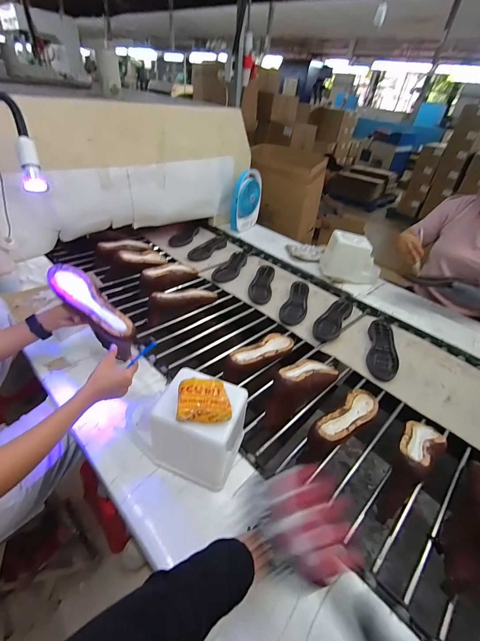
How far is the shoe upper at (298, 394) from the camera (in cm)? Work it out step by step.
Edge pixels: (264, 426), (333, 367)
Actual size ≈ 24.6 cm
Apparent size = √((333 − 264)² + (426 − 367)²) = 91 px
Focal length ≈ 290 px
Distance = focal length × actual size / apparent size = 290 × 24.6 / 91 = 78.4 cm
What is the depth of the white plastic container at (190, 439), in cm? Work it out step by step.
Edge pixels: (214, 378), (178, 474)
Actual size ≈ 20.3 cm
Apparent size = √((214 − 178)² + (474 − 378)²) = 103 px
Distance = focal length × actual size / apparent size = 290 × 20.3 / 103 = 57.2 cm
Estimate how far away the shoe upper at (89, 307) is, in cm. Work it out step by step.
Edge pixels: (50, 267), (131, 353)
Actual size ≈ 29.1 cm
Apparent size = √((131 − 50)² + (353 − 267)²) = 118 px
Distance = focal length × actual size / apparent size = 290 × 29.1 / 118 = 71.5 cm
